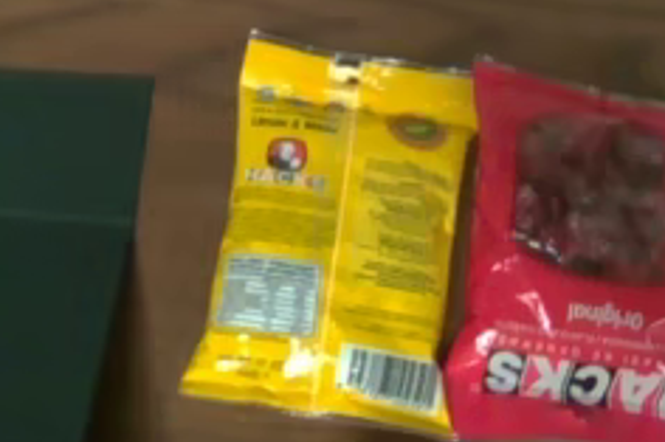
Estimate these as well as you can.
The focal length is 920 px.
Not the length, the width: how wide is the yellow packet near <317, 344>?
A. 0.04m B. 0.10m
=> B
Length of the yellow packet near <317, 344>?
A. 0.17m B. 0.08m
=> A
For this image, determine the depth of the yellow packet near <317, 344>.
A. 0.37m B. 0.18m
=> A
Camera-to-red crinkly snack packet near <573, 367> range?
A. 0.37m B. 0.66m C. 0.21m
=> A
